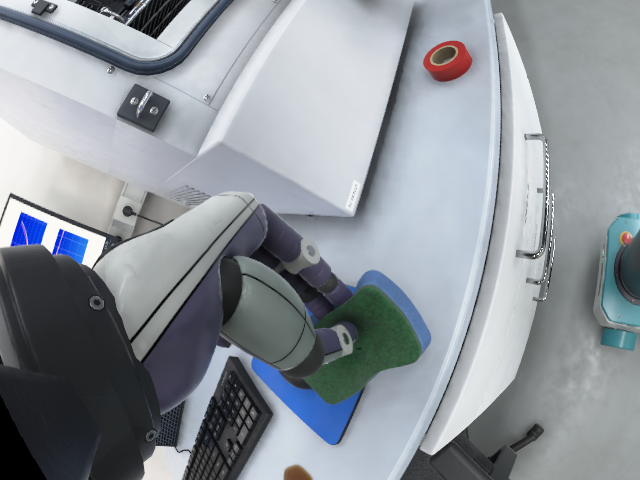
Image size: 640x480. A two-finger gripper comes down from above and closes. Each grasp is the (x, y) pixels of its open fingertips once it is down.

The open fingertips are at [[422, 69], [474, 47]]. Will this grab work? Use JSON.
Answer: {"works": true}

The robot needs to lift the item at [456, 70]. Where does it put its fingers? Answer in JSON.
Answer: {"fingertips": [[423, 77], [476, 49]]}

